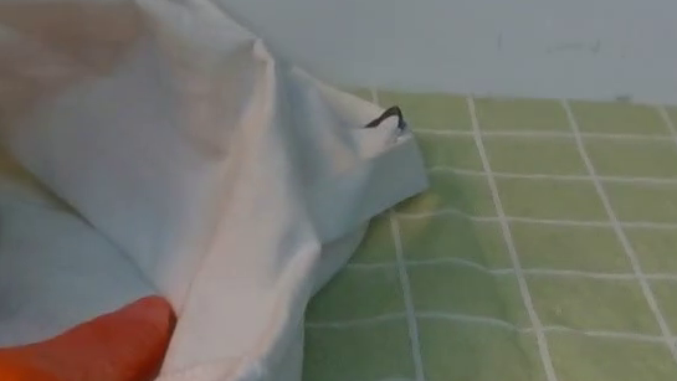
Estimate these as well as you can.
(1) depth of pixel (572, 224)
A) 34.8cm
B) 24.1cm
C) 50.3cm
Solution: C
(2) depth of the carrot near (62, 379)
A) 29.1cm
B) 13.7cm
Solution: A
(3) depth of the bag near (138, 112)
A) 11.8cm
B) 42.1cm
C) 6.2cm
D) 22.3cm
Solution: B
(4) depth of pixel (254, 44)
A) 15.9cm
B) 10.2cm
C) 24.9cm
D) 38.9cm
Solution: D
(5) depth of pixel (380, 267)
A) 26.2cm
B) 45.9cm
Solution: B
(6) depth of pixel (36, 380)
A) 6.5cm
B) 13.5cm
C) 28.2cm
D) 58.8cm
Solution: C
